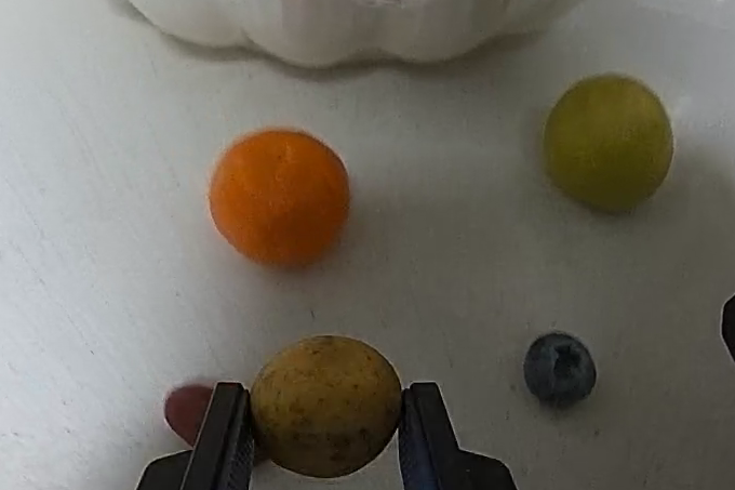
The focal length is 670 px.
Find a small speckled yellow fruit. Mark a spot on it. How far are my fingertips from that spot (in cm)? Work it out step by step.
Where the fingertips would meet: at (324, 405), depth ≈ 13.1 cm
Small speckled yellow fruit: at (325, 405), depth ≈ 10.6 cm
Forward = object depth - fingertip depth = 10.6 - 13.1 = -2.5 cm
Right of the fingertips ≈ 0.0 cm
Down from the fingertips ≈ -0.6 cm
Total distance = √(forward² + right² + down²) = √((-2.5)² + 0.0² + (-0.6)²) = 2.6 cm
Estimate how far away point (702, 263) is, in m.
0.217
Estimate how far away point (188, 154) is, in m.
0.253
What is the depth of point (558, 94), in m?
0.275
